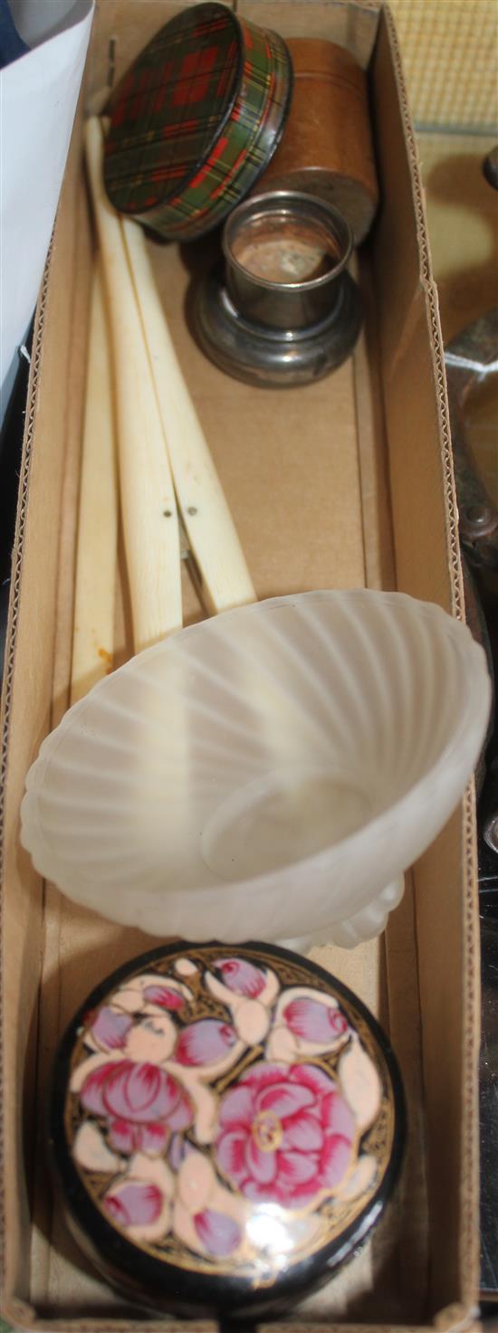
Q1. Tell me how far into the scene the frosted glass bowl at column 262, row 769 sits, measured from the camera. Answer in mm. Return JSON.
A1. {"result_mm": 458}

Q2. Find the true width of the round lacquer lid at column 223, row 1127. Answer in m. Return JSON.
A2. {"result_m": 0.089}

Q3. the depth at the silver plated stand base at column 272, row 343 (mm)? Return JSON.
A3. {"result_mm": 554}

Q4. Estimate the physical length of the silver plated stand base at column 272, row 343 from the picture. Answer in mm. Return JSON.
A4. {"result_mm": 54}

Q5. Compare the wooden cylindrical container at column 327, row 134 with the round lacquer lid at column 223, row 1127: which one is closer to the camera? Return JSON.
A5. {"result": "round lacquer lid"}

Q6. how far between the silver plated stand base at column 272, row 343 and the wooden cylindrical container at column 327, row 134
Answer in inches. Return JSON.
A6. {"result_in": 2.8}

